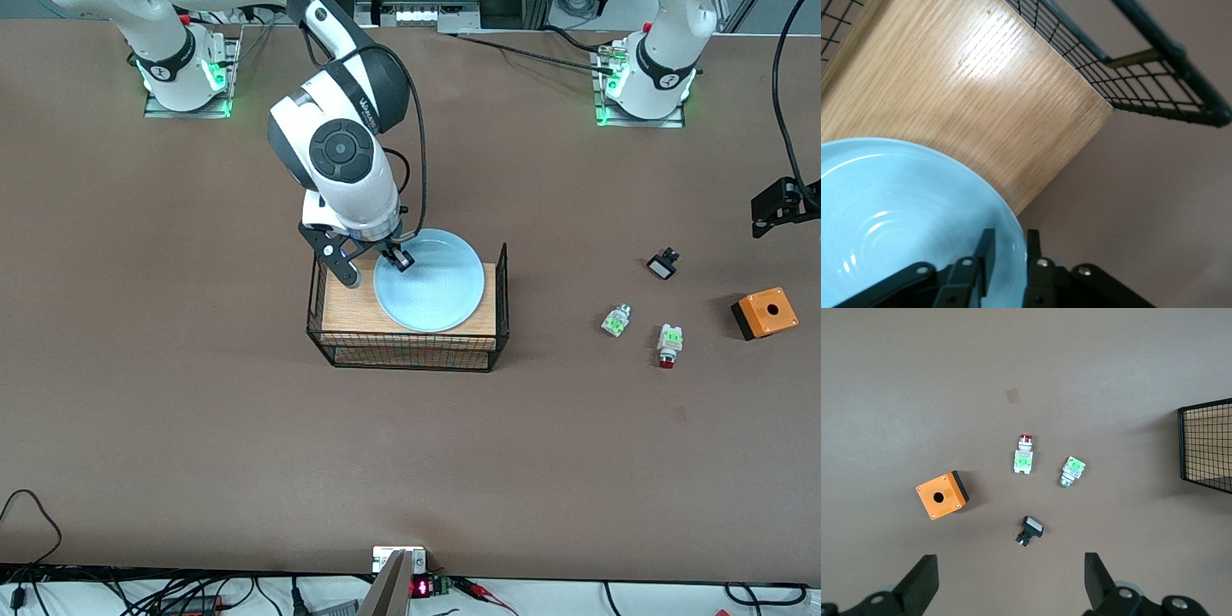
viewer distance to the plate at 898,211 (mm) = 164
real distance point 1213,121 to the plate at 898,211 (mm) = 175
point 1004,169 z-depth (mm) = 170
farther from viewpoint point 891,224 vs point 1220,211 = point 1220,211
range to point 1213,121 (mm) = 77
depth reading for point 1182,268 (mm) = 385
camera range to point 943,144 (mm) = 165
